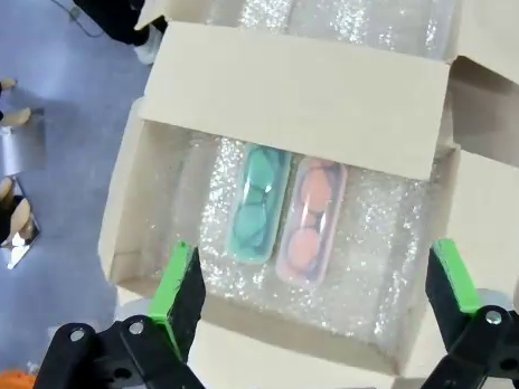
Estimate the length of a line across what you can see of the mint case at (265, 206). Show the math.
Real size ≈ 5.5 cm
Edges: (239, 200), (281, 210)
Size in the image = √((281 - 239)² + (210 - 200)²) = 43 px
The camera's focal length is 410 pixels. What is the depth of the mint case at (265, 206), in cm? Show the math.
Distance = focal length · real size / size in the image = 410 · 5.5 / 43 = 52.4 cm
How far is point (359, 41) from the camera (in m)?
0.52
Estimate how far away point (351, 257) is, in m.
0.49
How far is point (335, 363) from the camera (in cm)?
38.0
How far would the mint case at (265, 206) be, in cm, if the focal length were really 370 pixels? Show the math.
Distance = focal length · real size / size in the image = 370 · 5.5 / 43 = 47.3 cm
